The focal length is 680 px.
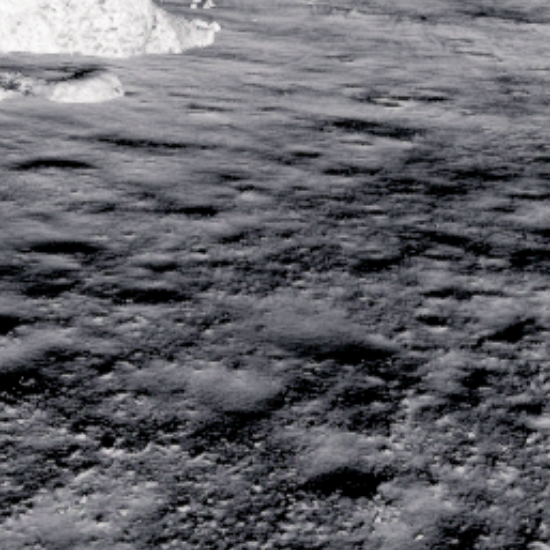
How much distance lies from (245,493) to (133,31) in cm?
1693

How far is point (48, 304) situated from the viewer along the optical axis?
8.12 meters

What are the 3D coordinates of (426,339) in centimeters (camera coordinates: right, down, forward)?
(185, 70, 842)

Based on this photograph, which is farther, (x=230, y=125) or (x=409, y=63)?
(x=409, y=63)

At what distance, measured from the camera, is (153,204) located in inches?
432

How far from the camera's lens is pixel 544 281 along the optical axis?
10.3 meters

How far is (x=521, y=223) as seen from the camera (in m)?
12.4

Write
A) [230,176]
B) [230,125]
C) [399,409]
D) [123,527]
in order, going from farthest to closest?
[230,125], [230,176], [399,409], [123,527]

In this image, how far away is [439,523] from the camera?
5.92m

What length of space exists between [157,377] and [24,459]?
4.94 ft

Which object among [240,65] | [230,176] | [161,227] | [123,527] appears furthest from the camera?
[240,65]

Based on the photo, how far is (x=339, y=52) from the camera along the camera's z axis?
25653mm

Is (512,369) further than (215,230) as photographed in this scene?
No

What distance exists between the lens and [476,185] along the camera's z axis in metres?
14.0

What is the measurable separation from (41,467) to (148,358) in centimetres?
171

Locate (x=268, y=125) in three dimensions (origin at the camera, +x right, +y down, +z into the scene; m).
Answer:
(-0.13, -3.63, 15.87)

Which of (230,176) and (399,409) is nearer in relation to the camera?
(399,409)

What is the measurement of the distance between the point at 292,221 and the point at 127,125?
17.5 ft

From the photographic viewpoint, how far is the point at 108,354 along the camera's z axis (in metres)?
7.40

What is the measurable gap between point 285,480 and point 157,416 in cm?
134

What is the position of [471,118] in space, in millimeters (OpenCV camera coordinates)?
(5723, -4598, 19106)

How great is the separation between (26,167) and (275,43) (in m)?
16.3

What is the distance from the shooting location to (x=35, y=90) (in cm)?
1542
